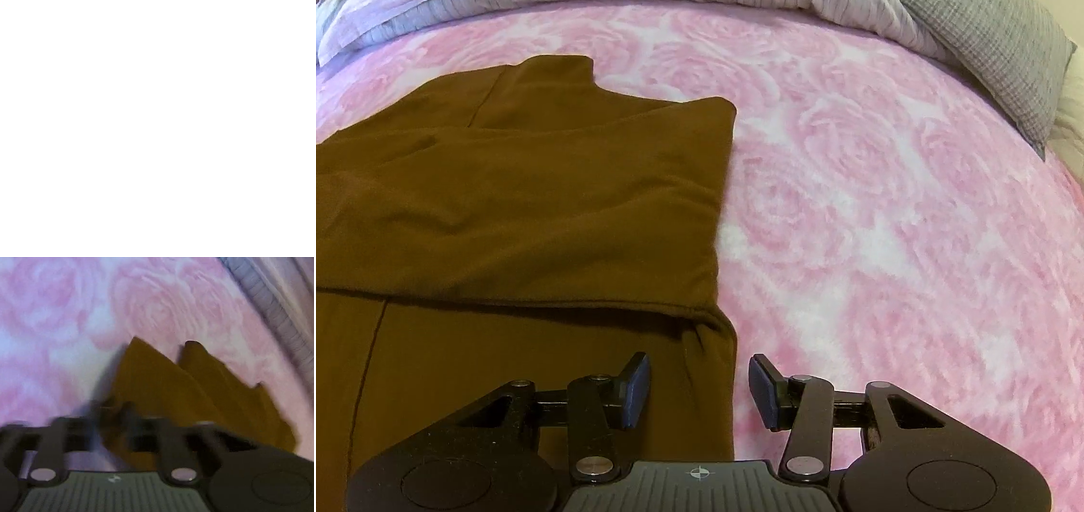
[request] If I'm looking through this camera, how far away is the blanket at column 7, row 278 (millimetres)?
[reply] 156 mm.
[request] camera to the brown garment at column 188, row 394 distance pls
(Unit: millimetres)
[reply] 229 mm.
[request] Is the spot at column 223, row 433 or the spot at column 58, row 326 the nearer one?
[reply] The spot at column 223, row 433.
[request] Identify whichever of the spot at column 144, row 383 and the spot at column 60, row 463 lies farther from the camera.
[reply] The spot at column 144, row 383.
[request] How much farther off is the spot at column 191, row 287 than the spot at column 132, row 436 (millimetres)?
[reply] 219 mm.
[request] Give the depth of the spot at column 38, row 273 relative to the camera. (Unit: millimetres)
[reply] 176 mm.
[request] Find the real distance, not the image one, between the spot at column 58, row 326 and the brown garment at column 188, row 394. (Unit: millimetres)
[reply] 133 mm.
